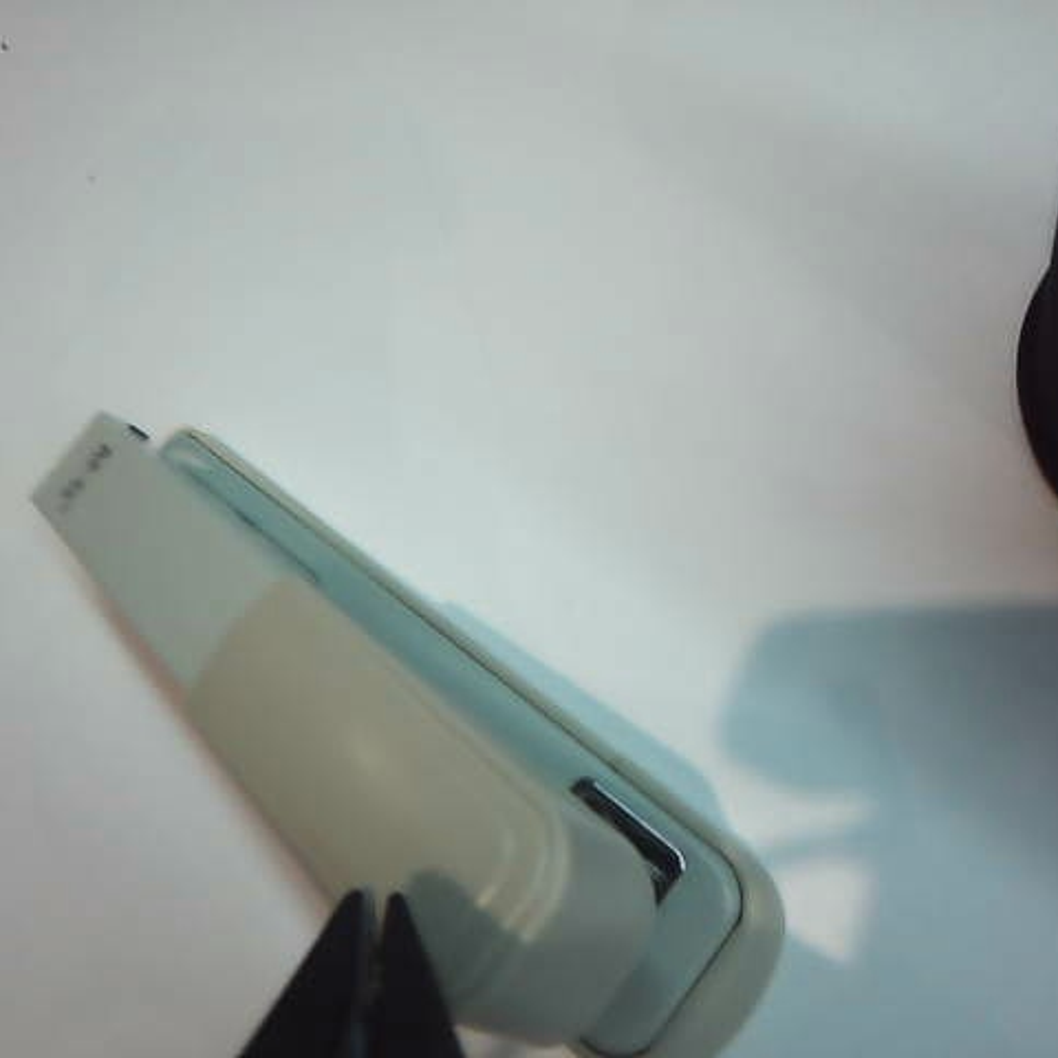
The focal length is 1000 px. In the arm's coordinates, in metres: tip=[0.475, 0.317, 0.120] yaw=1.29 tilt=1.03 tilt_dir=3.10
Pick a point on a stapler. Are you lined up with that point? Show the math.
Stapler: at (591, 920)
Going straight down, the gripper lands at: (448, 927)
Offset right in the image ≈ 0.013 m
Offset up in the image ≈ 0.002 m
Image right, in the arm's axes = (cos(yaw), sin(yaw)) = (cos(1.29), sin(1.29)) = (0.277, 0.961)
Image up, in the arm's axes = (-sin(yaw), cos(yaw)) = (-0.961, 0.277)
Move = offset right × image right + offset up × image up = 0.013 × (0.277, 0.961) + 0.002 × (-0.961, 0.277) = (0.002, 0.013) m
New position = tip + move = (0.475, 0.317) + (0.002, 0.013) = (0.477, 0.330) m
Length of the move = √(0.002² + 0.013²) = 0.013 m
Lined up (within 0.02 m)? 0.013 < 0.02, so yes
